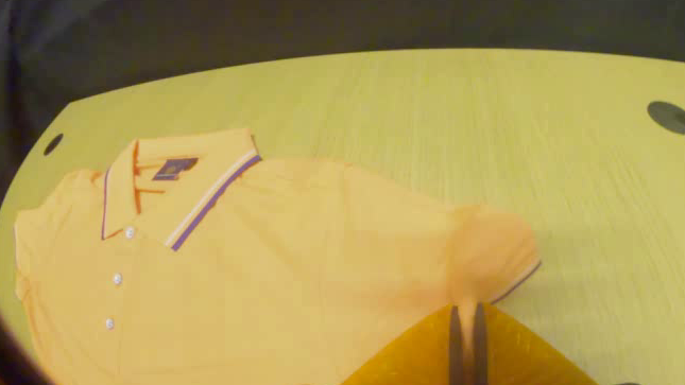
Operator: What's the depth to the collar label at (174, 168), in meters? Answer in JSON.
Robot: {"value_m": 0.273}
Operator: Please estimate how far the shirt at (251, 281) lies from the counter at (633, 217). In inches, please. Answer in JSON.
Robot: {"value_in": 9.3}
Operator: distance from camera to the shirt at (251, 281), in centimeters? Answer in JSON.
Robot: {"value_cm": 19.4}
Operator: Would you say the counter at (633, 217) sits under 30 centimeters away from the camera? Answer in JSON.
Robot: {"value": true}
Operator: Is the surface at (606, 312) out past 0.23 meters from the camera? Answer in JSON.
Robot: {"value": false}
